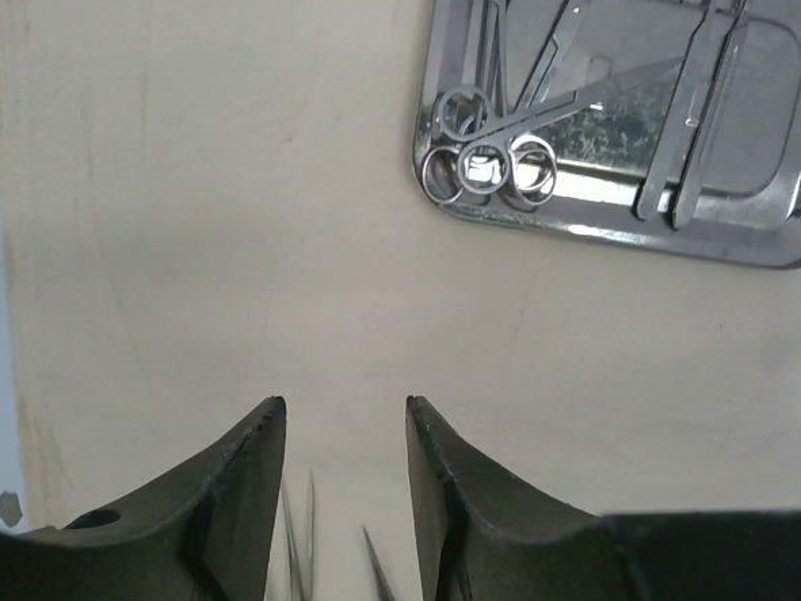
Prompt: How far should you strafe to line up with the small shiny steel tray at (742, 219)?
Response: right 21.4 cm

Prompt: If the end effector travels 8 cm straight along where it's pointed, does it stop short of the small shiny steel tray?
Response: yep

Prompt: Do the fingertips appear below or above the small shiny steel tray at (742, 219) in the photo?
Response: below

